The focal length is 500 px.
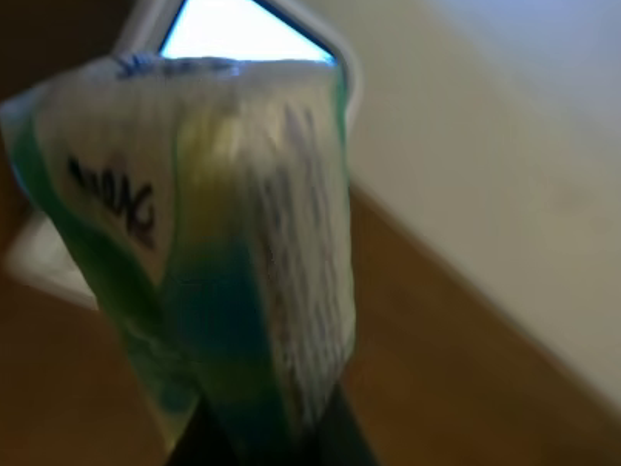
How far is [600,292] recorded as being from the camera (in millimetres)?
328

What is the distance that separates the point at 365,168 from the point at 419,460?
17.5 centimetres

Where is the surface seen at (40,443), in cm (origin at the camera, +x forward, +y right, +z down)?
(18.2, -10.2, 7.9)

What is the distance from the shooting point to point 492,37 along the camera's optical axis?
214mm

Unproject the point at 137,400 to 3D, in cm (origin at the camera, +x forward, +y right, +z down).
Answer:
(20.8, -7.3, 7.1)

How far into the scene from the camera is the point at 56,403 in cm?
18.8

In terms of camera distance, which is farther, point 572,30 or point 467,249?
point 467,249

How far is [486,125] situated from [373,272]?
11.1cm

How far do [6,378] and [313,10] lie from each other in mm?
201

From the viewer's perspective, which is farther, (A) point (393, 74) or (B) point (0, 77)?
(A) point (393, 74)

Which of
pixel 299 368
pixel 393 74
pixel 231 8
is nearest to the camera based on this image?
pixel 299 368

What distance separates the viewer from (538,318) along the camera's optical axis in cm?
37.7

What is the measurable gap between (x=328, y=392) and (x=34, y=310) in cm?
15.8

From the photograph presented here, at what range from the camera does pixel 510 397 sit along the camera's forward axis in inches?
14.59

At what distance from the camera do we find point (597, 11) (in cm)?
19.2

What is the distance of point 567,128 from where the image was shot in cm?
23.8

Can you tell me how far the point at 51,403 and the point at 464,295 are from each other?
0.903 feet

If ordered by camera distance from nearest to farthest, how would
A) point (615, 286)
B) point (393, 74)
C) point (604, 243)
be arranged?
point (393, 74) → point (604, 243) → point (615, 286)

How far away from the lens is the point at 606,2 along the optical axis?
0.619 feet

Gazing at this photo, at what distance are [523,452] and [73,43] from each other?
38.1cm

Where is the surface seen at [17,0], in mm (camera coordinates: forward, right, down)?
(212, -133, -105)

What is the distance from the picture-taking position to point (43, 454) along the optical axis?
0.596 ft

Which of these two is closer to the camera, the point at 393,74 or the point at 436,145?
the point at 393,74
